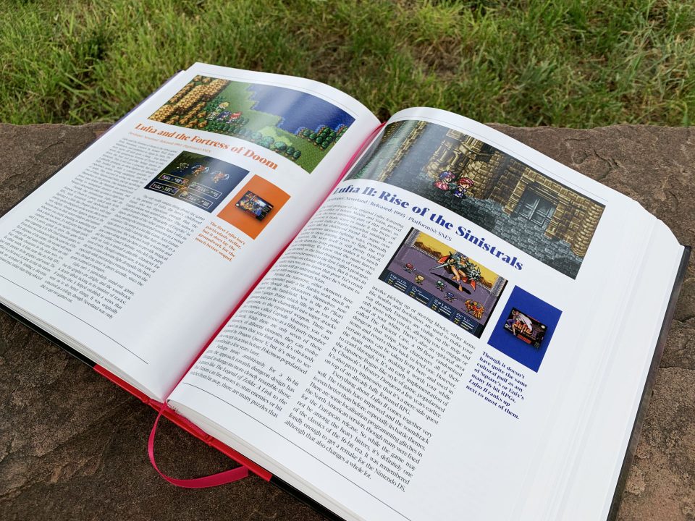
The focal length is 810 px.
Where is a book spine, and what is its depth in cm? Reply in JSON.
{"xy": [187, 425], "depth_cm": 34.1}
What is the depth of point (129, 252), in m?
0.358
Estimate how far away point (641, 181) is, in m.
0.443
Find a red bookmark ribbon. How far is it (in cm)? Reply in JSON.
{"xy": [195, 480], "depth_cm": 33.8}
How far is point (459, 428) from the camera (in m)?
0.317
